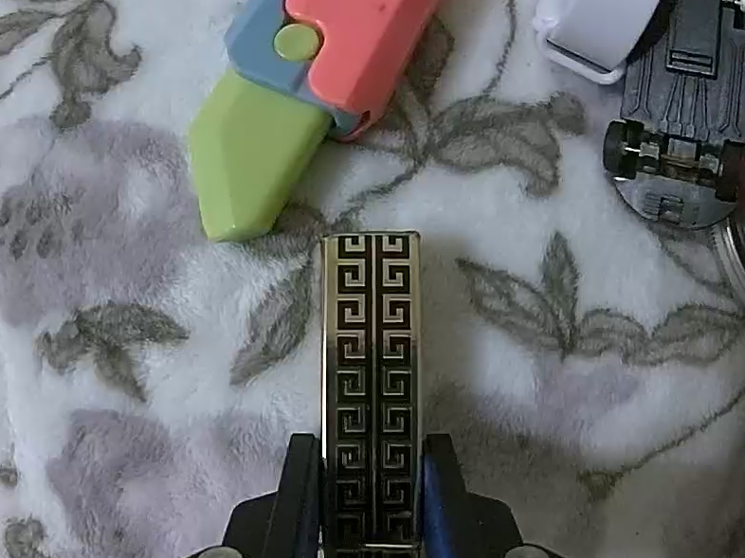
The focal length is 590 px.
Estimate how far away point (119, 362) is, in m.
0.129
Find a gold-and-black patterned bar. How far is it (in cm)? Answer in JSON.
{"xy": [372, 402], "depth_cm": 11.7}
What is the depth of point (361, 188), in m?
0.137
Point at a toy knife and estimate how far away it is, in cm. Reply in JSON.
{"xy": [315, 51], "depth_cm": 12.3}
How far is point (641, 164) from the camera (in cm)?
12.9
